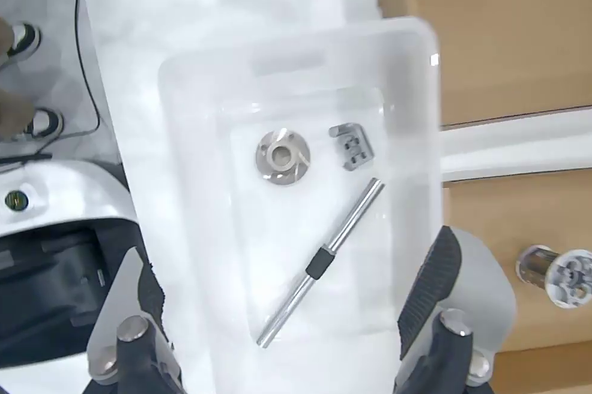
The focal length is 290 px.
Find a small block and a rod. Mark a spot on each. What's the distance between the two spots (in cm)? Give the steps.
Small block: pixel (352, 147), depth ~ 29.9 cm
Rod: pixel (346, 229), depth ~ 31.4 cm
Gap across the image ~ 8.6 cm
Depth gap = 31.4 - 29.9 = 1.5 cm
Total distance = sqrt(gap across the image**2 + depth gap**2) = sqrt(8.6**2 + 1.5**2) = 8.7 cm
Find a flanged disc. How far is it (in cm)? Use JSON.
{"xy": [283, 156], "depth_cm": 30.4}
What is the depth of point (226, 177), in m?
0.31
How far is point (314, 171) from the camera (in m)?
0.31
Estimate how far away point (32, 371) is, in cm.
62.5
